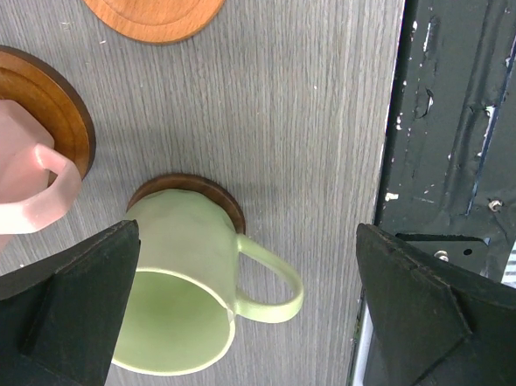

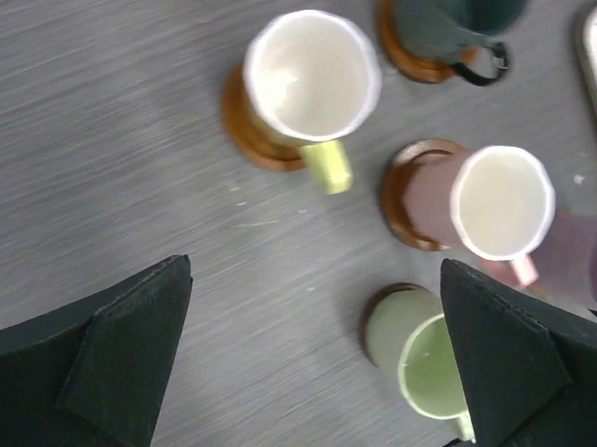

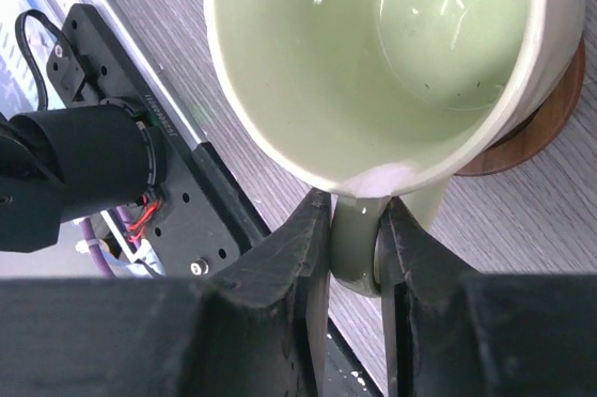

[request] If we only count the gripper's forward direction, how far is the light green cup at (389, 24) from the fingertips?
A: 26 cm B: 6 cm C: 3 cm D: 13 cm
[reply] B
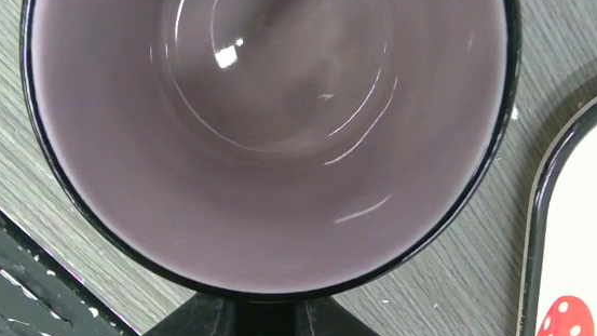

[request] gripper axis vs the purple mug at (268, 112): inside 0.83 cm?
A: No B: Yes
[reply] A
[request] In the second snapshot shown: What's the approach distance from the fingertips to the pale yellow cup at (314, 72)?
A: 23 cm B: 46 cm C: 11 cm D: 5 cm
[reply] A
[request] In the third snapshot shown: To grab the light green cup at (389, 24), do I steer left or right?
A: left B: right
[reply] B
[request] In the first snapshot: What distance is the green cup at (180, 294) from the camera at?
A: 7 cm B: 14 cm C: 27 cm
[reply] C
